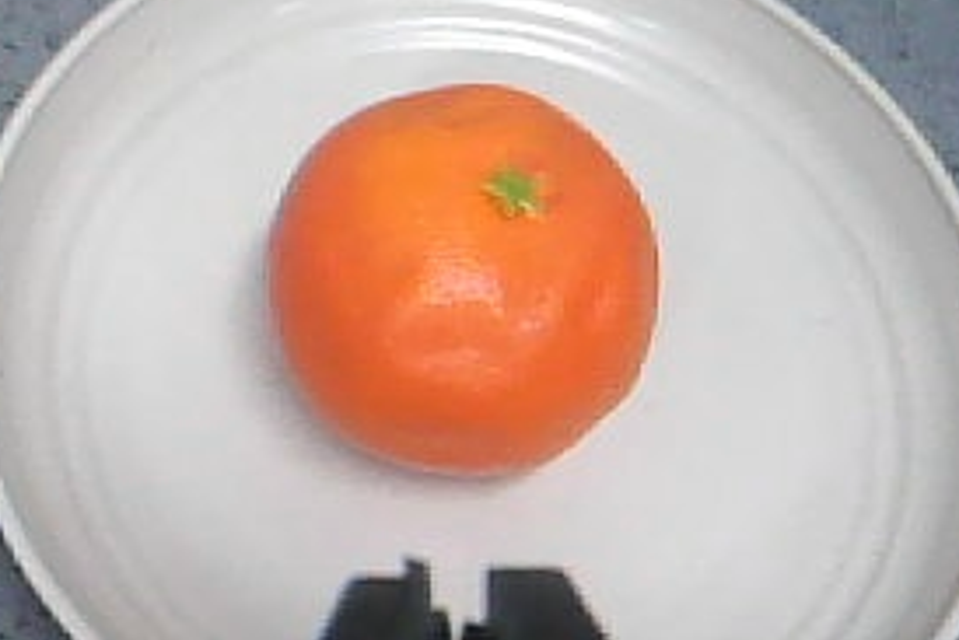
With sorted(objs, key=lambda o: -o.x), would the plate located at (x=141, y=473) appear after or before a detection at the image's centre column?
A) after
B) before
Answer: A) after
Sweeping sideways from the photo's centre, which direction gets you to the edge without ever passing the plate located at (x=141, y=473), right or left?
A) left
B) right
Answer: B) right
